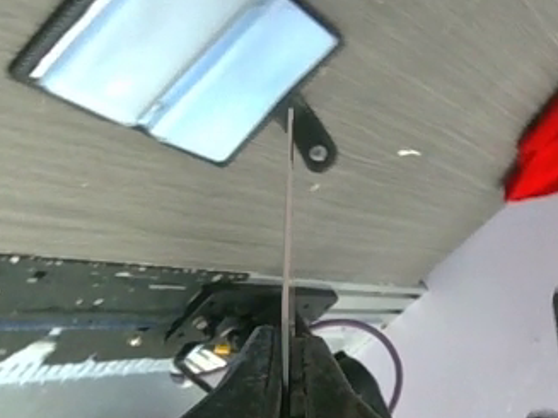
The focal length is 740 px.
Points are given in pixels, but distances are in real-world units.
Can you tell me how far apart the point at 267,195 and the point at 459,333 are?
0.44 m

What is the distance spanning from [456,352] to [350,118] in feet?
1.50

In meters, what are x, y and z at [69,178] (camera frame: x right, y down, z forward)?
(-0.109, -0.015, 0.388)

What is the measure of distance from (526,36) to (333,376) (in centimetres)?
48.4

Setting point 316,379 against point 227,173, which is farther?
point 227,173

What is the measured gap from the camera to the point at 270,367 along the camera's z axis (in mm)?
116

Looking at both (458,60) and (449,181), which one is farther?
(449,181)

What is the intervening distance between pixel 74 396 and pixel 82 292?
0.487 ft

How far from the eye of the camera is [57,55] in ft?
1.04

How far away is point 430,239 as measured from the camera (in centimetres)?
76.7

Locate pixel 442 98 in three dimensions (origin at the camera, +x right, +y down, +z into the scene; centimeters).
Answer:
(12.0, -8.0, 54.3)

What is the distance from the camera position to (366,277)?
0.75 m

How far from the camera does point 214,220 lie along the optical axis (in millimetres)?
503

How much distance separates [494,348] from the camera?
0.83 m

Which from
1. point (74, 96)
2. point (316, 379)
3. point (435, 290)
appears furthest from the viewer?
point (435, 290)

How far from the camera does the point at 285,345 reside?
132mm

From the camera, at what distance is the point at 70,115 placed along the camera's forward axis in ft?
1.17

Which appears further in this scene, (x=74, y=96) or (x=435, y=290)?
(x=435, y=290)

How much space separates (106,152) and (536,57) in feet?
1.16

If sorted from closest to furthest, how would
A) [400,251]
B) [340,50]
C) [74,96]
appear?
[74,96], [340,50], [400,251]

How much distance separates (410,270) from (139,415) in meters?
0.33

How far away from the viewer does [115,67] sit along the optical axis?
0.33 metres

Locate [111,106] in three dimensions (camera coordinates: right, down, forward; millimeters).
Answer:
(-78, -47, 350)
